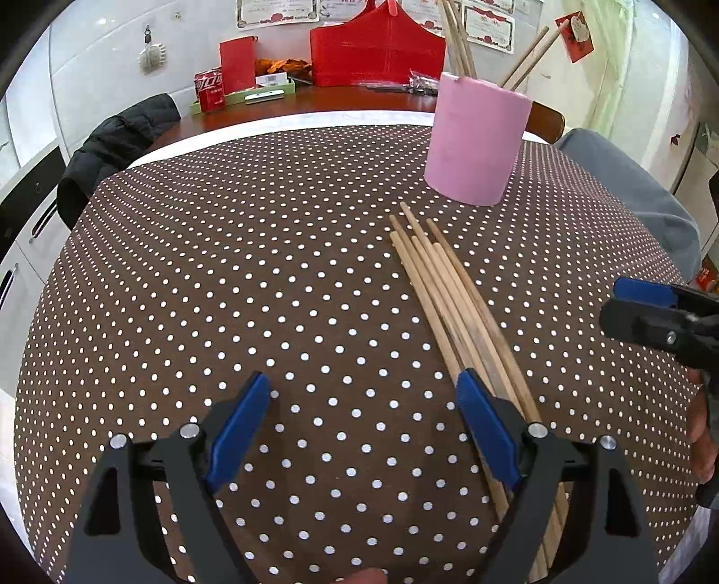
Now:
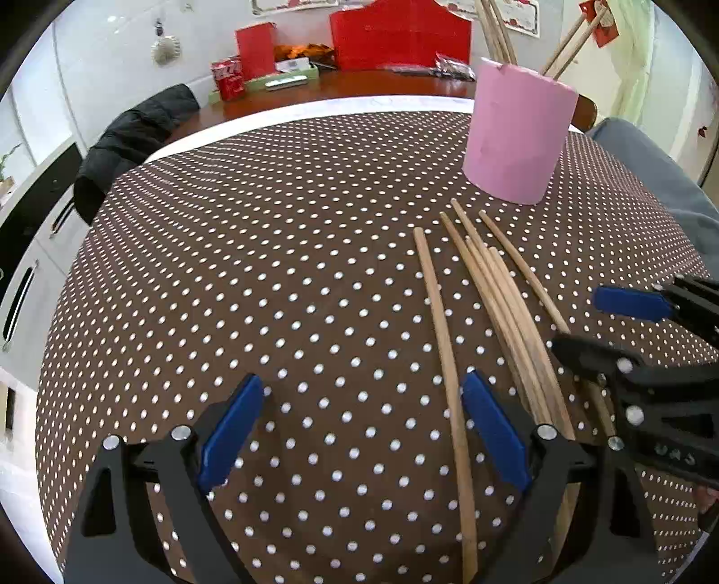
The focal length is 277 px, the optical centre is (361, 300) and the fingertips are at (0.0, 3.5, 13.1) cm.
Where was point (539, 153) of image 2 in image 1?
[495, 158]
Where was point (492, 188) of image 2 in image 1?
[450, 191]
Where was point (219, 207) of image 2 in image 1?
[199, 209]
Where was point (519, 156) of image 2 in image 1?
[476, 161]
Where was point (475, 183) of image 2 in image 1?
[434, 187]
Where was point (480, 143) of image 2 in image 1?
[440, 150]
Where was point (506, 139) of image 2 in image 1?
[464, 145]
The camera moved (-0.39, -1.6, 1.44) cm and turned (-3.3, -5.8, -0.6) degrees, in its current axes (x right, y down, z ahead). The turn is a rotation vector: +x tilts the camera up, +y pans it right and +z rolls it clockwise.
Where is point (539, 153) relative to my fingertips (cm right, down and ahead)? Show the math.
Match in image 1: (495, 158)
Lens distortion: too large to triangulate
Depth: about 14.6 cm
Right of the camera: about 12.7 cm
Down from the camera: about -10.5 cm
Offset = (right, down, depth) - fingertips = (12.7, -10.5, 14.6) - (0.0, 3.5, 13.1) = (12.7, -14.0, 1.5) cm
Between the fingers? no
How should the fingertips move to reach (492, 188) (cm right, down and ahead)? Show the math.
Match in image 1: (450, 191)
Lens distortion: too large to triangulate
Depth: about 18.8 cm
Right of the camera: about 10.3 cm
Down from the camera: about -8.9 cm
Offset = (right, down, depth) - fingertips = (10.3, -8.9, 18.8) - (0.0, 3.5, 13.1) = (10.3, -12.4, 5.7) cm
Between the fingers? no
